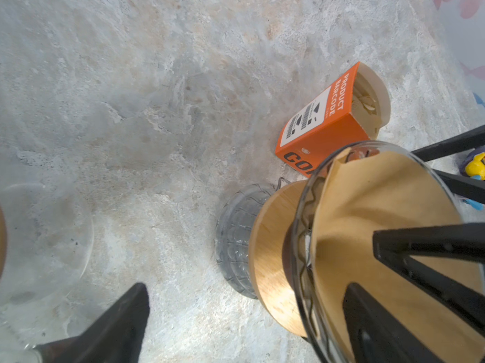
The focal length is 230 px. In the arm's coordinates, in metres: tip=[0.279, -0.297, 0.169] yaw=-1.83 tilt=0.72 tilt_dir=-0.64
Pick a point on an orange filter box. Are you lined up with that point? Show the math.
Orange filter box: at (344, 117)
Going straight down, the gripper lands at: (199, 244)
Offset right in the picture ≈ 0.099 m
Offset up in the picture ≈ 0.101 m
Picture right, in the arm's axes = (cos(yaw), sin(yaw)) = (cos(-1.83), sin(-1.83)) = (-0.256, -0.967)
Picture up, in the arm's axes = (-sin(yaw), cos(yaw)) = (0.967, -0.256)
Move = offset right × picture right + offset up × picture up = 0.099 × (-0.256, -0.967) + 0.101 × (0.967, -0.256) = (0.072, -0.122) m
Goal = tip + move = (0.279, -0.297) + (0.072, -0.122) = (0.351, -0.419) m
Length of the move = √(0.072² + (-0.122)²) = 0.142 m
Lined up (within 0.02 m)? 0.142 ≥ 0.02, so no
